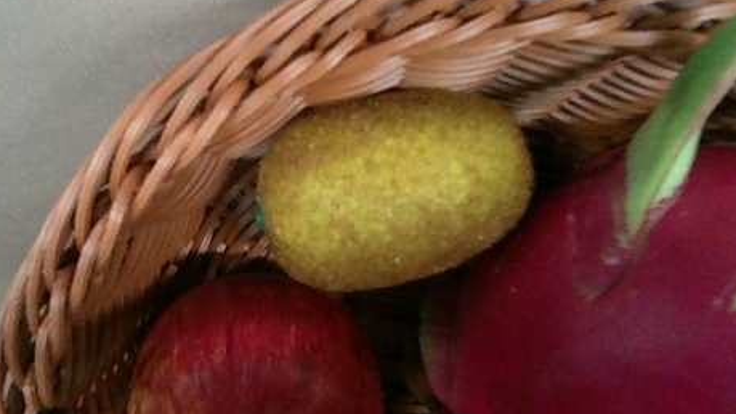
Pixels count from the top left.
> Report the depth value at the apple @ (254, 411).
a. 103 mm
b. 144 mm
b. 144 mm
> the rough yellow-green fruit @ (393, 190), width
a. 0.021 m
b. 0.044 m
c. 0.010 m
b. 0.044 m
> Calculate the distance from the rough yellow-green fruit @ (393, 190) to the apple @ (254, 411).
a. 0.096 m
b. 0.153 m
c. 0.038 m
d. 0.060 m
d. 0.060 m
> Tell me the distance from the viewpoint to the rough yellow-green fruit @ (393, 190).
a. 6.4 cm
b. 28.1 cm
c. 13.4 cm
c. 13.4 cm
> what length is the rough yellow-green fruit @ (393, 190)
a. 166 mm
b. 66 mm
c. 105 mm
b. 66 mm
